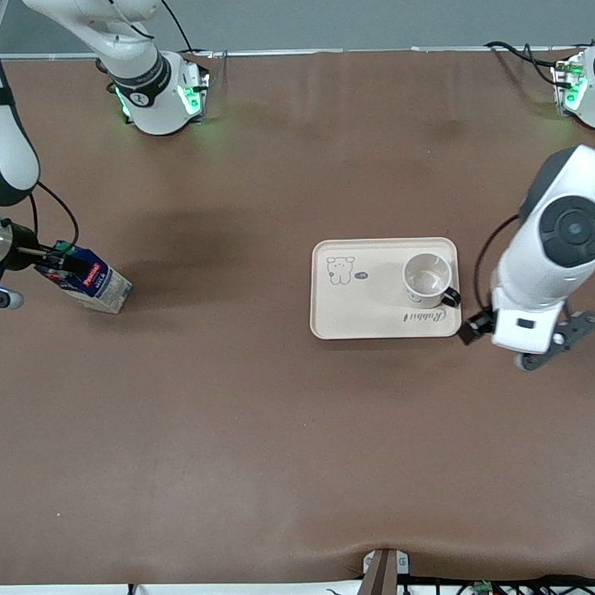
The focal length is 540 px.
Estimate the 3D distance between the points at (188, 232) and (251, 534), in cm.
63.7
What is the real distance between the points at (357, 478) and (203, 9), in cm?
228.8
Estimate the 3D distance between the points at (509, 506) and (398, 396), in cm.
28.1
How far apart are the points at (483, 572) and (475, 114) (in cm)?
97.3
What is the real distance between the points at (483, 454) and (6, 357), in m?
0.970
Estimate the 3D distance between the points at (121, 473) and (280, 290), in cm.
45.7
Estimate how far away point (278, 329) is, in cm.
111.3
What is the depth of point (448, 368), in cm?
107.6
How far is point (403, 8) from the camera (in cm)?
245.0
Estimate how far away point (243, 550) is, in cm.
96.9
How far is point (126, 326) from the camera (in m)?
1.124
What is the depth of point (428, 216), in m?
1.200
